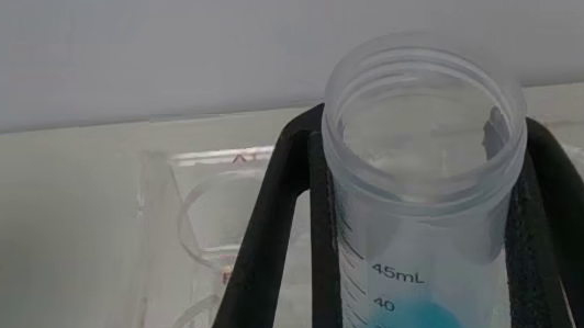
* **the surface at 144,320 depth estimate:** 25.7 cm
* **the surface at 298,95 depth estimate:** 31.1 cm
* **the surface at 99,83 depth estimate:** 30.8 cm
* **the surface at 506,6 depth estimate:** 27.8 cm
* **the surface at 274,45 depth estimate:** 29.3 cm
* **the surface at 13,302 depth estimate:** 27.4 cm
